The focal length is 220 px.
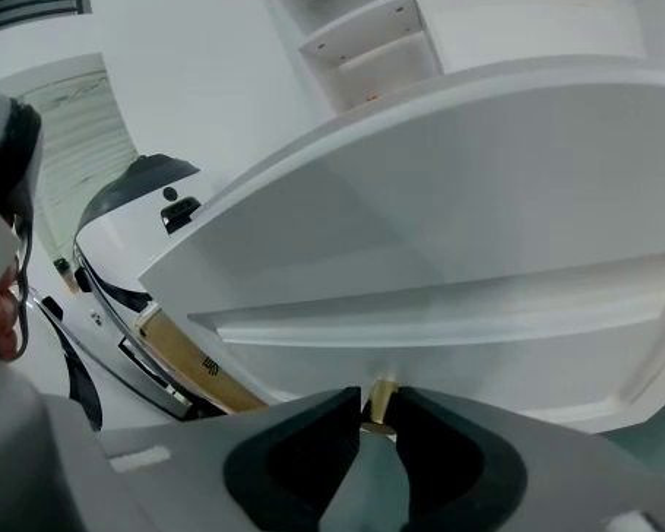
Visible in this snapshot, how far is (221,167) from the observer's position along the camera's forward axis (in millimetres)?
937

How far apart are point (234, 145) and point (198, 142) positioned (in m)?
0.241

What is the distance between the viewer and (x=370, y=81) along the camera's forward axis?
52.9 centimetres

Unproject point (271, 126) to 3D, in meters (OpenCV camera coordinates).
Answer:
(-0.232, -0.489, 0.736)

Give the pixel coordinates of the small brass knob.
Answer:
(377, 401)

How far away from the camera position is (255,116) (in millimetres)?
738

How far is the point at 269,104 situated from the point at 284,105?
62 mm

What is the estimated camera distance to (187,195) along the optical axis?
2.405ft

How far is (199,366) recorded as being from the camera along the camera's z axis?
0.423 metres

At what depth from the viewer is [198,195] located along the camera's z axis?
0.777 m

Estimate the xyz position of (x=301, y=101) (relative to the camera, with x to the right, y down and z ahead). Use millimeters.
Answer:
(-118, -523, 642)

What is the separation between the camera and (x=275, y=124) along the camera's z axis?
727mm

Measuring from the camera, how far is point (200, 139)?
897 mm
